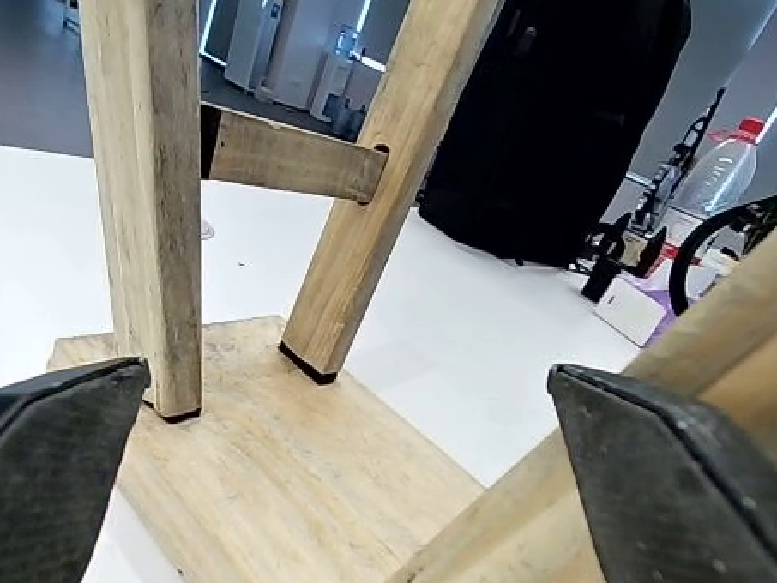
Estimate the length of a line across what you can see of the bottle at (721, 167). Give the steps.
True size ≈ 8.0 cm
Endpoints: (707, 153), (745, 190)
Apparent size = √((745 - 707)² + (190 - 153)²) = 53 px
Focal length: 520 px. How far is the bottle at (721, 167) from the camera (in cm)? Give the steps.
Depth = focal length × true size / apparent size = 520 × 8.0 / 53 = 78.5 cm
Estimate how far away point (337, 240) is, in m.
0.275
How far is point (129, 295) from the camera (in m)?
0.176
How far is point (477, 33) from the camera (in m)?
0.231
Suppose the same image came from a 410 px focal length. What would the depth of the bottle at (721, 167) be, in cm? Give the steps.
Depth = focal length × true size / apparent size = 410 × 8.0 / 53 = 61.9 cm
